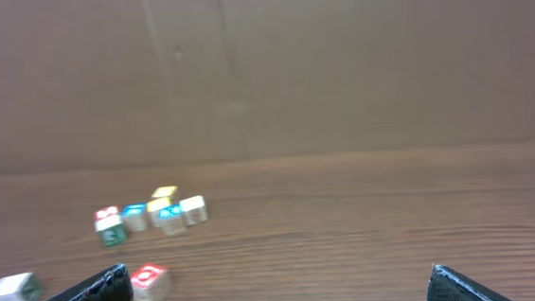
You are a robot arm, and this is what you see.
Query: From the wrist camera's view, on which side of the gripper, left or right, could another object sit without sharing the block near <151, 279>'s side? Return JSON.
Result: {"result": "right"}
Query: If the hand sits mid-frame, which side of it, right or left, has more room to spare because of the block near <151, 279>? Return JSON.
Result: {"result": "right"}
